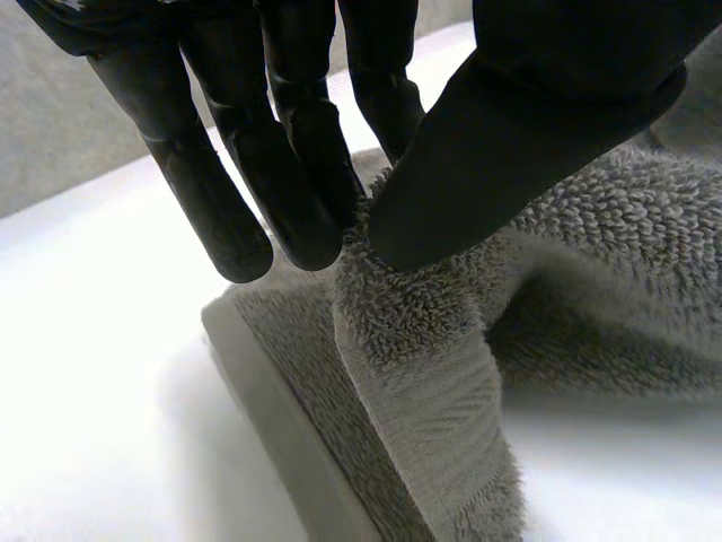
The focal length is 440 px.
**distance camera the surface at (60,76)
[metres] Leave out the unit.**
0.574

**The surface at (58,279) — depth (metres)? Leave out the unit.**
0.364

**How far from the camera would you say the surface at (10,271) is (metres)? Leave out the unit.**
0.408

**How distant is the surface at (0,159) from the surface at (58,279) (metres)? Leave out the unit.**
0.329

**Please give distance of the surface at (23,245) from the surface at (86,131). [metres] Leave out the unit.**
0.225

**Checking: how far is the surface at (23,245) from my camera right now (metres)? Leave out the unit.**
0.463

